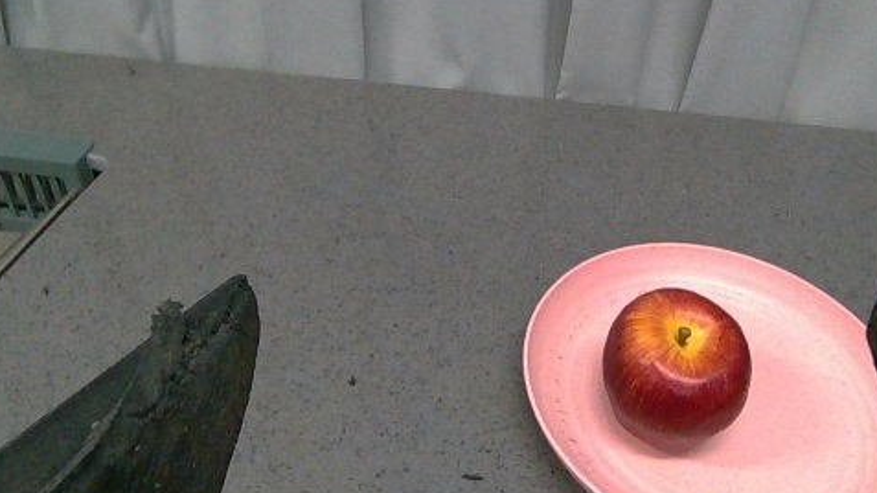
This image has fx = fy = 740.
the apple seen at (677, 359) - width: 0.076 m
